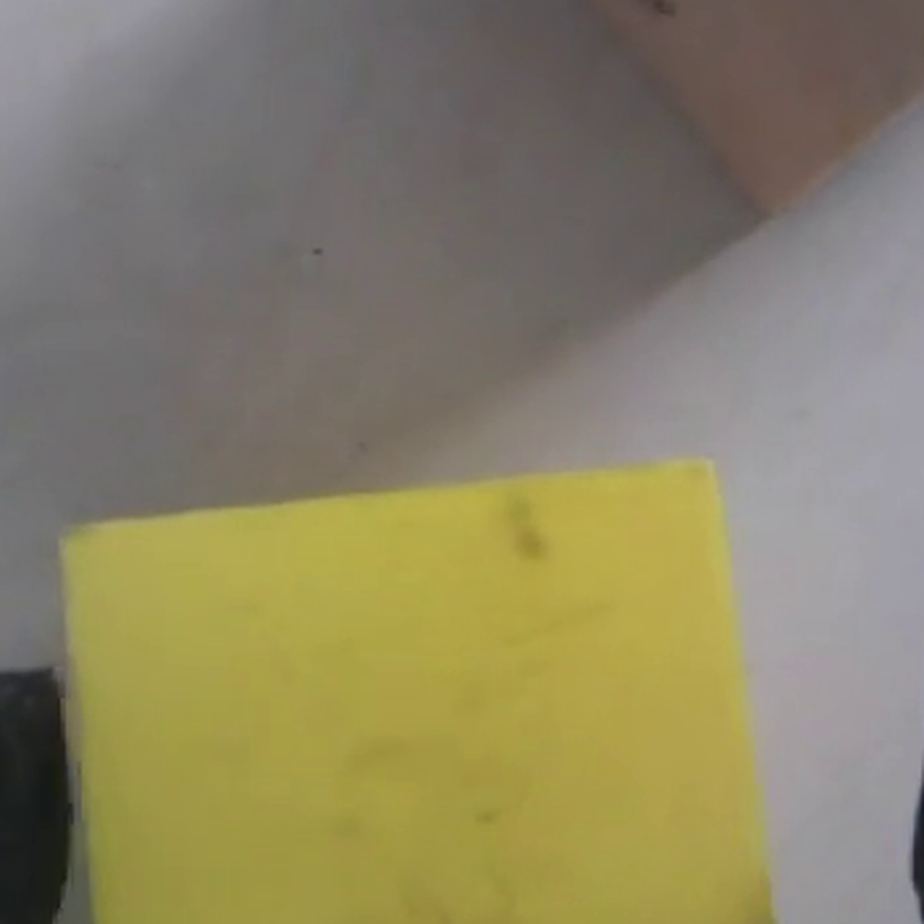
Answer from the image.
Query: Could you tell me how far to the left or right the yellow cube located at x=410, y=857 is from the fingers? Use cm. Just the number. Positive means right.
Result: -0.9
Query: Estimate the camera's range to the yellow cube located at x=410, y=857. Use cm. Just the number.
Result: 11.6
